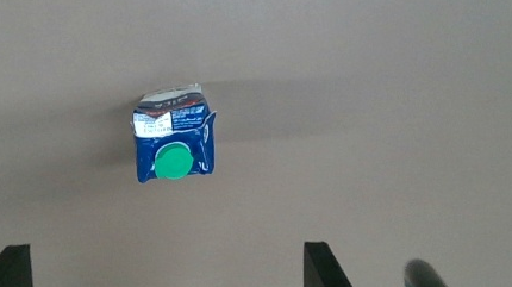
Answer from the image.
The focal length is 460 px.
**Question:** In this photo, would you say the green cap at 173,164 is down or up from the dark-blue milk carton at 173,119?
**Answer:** down

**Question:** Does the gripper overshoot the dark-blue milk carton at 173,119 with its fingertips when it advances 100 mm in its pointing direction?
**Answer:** no

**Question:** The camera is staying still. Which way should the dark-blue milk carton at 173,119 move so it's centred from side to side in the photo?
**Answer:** right

